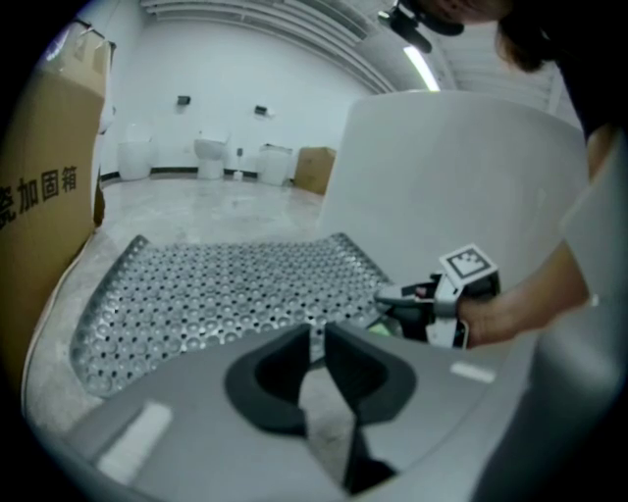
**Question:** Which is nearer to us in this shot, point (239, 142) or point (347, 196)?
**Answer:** point (347, 196)

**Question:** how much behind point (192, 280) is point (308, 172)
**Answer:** 73.2 inches

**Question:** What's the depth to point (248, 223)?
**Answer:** 21.8 inches

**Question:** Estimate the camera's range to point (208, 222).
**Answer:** 18.7 inches

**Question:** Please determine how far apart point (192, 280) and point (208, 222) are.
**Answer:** 13.0 inches

